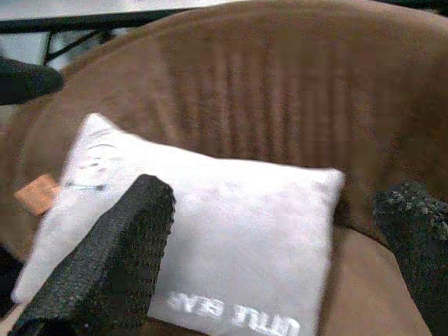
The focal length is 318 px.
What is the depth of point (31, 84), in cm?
21.9
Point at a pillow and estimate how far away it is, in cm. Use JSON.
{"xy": [220, 248], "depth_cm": 37.8}
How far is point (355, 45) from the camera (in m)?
0.494
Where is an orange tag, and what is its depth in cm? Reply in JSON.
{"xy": [36, 194], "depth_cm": 48.0}
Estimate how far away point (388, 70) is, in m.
0.475
